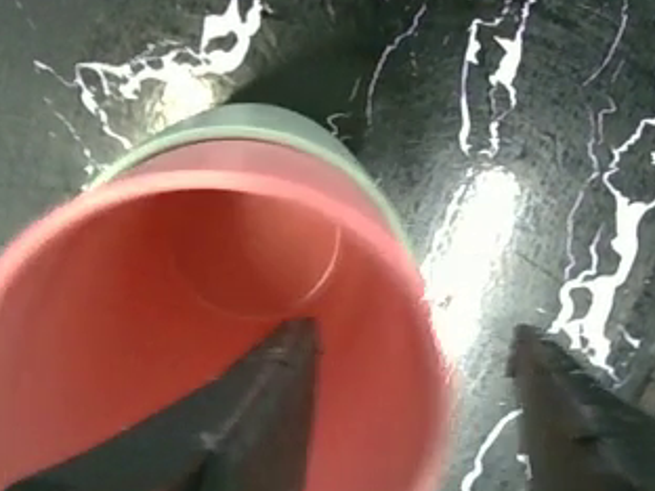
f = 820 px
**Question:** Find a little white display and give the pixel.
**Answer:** This image doesn't seem to have a little white display in it.

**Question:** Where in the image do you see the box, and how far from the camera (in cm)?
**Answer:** I don't see any box in this image.

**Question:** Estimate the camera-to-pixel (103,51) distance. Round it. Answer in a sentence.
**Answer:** In camera coordinates, pixel (103,51) has a depth of 27 centimeters.

